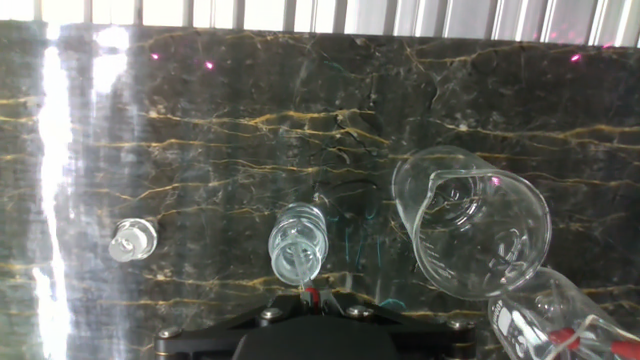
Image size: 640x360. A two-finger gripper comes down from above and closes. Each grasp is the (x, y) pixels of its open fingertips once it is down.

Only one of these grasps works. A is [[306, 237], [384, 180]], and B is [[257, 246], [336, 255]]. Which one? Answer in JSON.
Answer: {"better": "B", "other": "finger_hits_object"}

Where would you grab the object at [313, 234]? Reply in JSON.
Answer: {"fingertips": [[255, 236], [340, 247]]}

